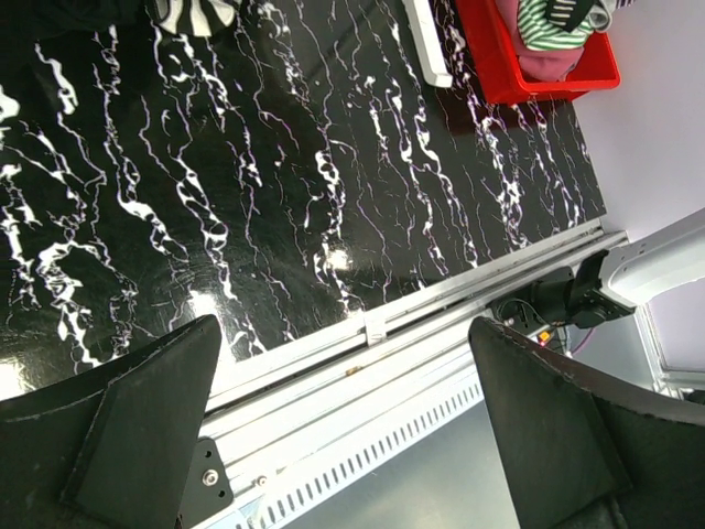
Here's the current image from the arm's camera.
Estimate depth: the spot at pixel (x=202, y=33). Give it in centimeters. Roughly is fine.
47 cm
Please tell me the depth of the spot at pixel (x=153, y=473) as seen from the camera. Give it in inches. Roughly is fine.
4 in
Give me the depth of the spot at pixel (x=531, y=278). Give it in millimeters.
680 mm
